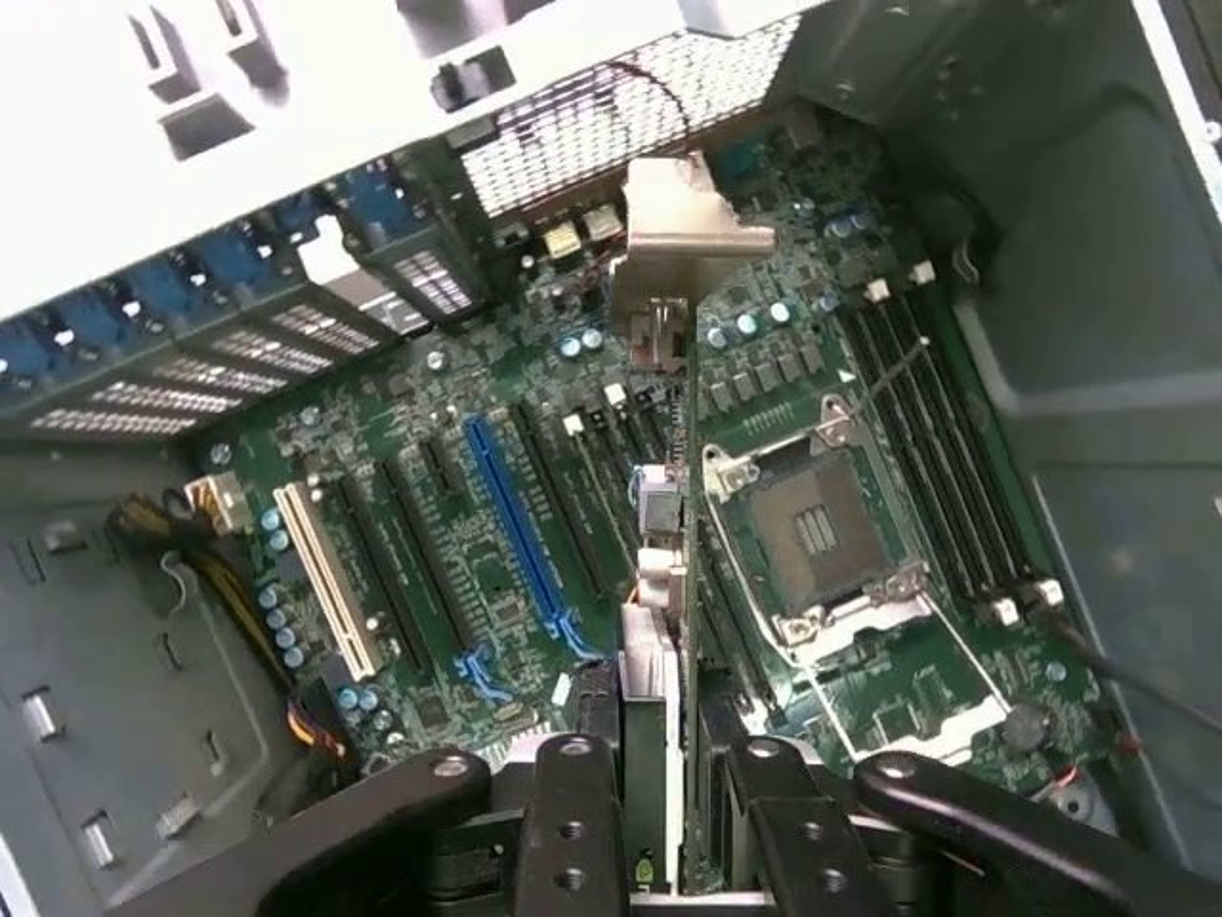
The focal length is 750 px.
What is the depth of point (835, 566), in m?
0.320
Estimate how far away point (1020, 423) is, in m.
0.310
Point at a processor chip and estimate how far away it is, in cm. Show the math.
Location: (808, 511)
Endpoints: (783, 449), (840, 595)
Size in the image = √((840 − 783)² + (595 − 449)²) = 157 px
True size ≈ 6.7 cm
Distance from the camera = focal length × true size / size in the image = 750 × 6.7 / 157 = 32.0 cm
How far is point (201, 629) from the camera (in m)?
0.287
